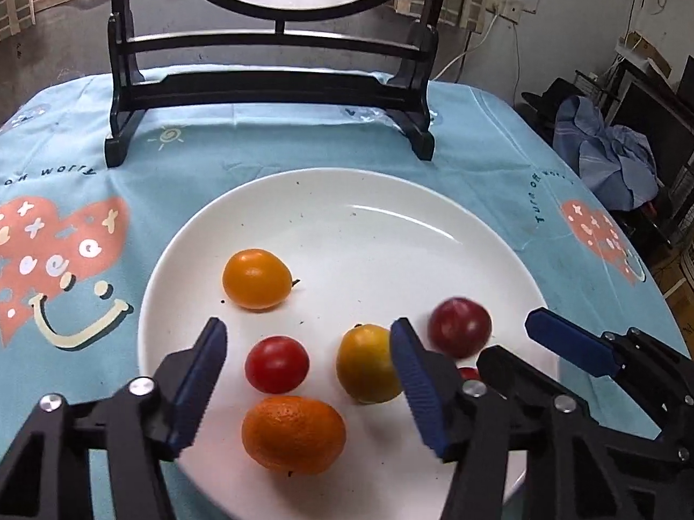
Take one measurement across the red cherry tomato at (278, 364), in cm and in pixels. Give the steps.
Real size: about 3.1 cm
Opposite edges: (245, 364), (309, 364)
Apparent size = 309 - 245 = 64 px
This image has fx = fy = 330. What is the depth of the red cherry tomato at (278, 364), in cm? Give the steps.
Distance from the camera = focal length * real size / apparent size = 330 * 3.1 / 64 = 16.0 cm
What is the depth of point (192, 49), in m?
0.81
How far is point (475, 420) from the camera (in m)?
0.06
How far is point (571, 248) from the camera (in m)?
0.27
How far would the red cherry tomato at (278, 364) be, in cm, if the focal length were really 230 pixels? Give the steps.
Distance from the camera = focal length * real size / apparent size = 230 * 3.1 / 64 = 11.1 cm
